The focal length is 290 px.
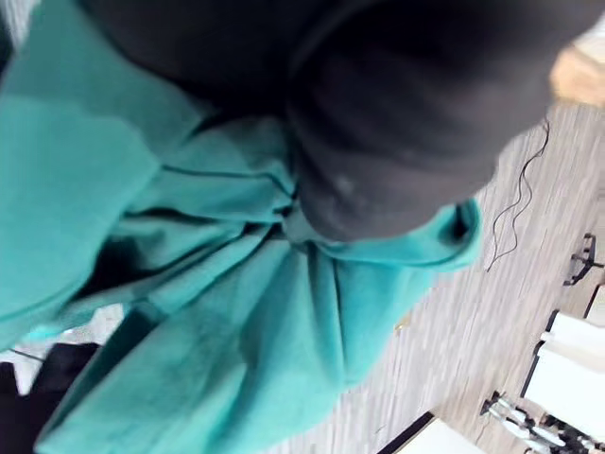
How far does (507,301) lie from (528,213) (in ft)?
1.931

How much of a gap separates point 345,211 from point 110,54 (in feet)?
0.226

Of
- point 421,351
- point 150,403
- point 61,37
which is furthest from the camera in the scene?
point 421,351

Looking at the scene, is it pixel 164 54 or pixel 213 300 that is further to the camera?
pixel 213 300

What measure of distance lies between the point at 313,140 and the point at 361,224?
2.8cm

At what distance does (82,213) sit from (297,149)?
6.1 cm

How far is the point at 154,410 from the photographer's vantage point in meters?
0.091

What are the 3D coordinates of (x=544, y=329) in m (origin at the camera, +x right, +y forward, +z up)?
(2.122, 2.590, -0.850)

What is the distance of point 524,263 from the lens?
1844 millimetres

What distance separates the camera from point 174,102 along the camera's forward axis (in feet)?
0.252

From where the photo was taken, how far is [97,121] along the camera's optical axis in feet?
0.242

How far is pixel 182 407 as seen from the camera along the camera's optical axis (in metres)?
0.093

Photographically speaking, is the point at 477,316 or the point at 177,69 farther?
the point at 477,316

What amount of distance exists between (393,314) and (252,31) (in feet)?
0.315

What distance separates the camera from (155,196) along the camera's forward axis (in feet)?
0.276

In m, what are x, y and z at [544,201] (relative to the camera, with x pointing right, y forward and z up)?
(1.440, 1.759, 0.207)

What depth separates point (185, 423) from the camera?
9.4 centimetres

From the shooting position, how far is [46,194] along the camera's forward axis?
0.074 m

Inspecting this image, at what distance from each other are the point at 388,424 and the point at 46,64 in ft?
5.416

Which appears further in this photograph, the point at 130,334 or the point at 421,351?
the point at 421,351

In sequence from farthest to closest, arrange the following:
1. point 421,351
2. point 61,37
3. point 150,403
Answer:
point 421,351
point 150,403
point 61,37

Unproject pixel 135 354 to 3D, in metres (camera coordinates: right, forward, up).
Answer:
(-0.055, 0.090, -0.037)

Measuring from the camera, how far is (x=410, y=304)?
0.109 meters
